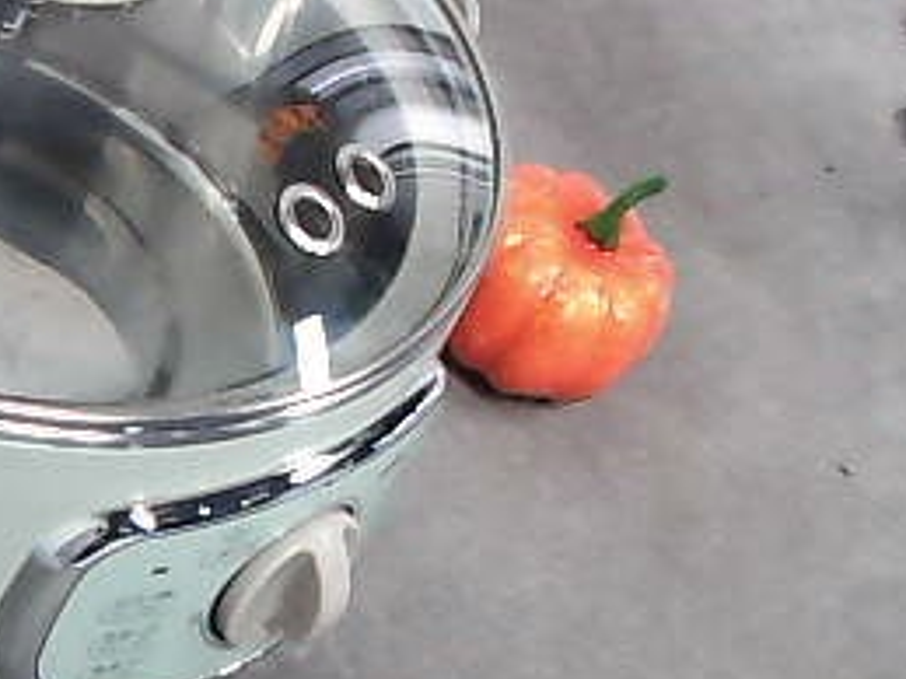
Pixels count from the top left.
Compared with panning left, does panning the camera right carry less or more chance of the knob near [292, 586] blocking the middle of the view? Less
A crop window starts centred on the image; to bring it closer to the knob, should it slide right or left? Left
